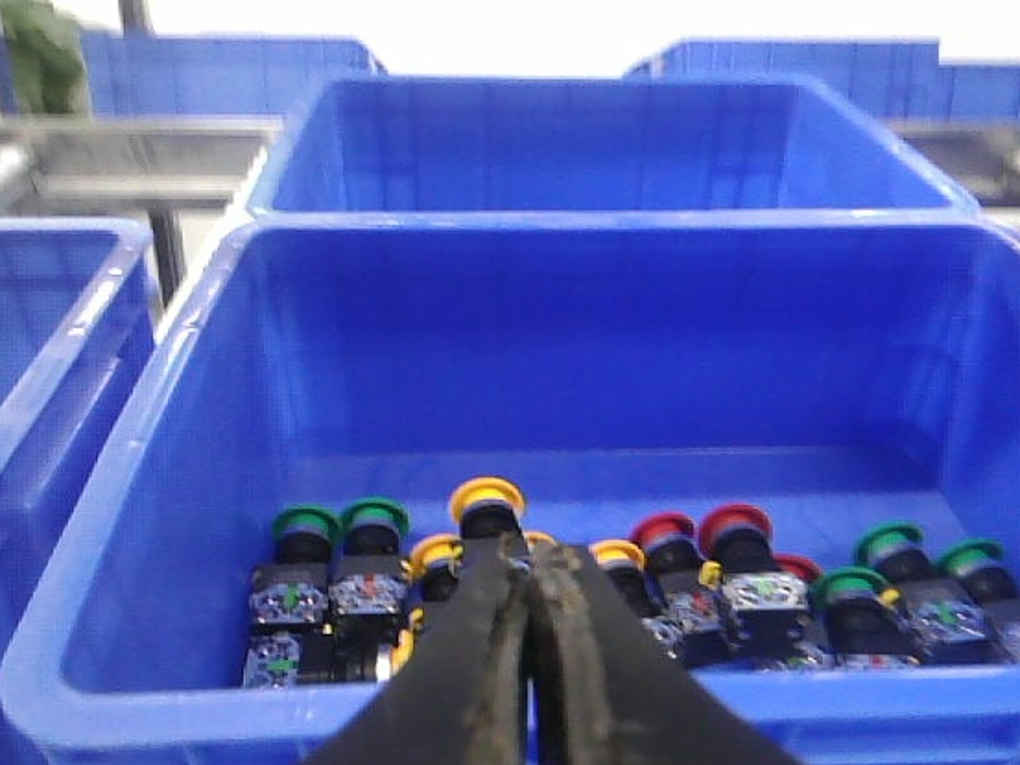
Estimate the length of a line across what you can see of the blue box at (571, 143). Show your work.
True span ≈ 43.0 cm
Endpoints: (275, 145), (902, 142)
Apparent span = √((902 - 275)² + (145 - 142)²) = 627 px
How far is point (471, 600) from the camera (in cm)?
10.5
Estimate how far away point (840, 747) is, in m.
0.262
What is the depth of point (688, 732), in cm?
7.2
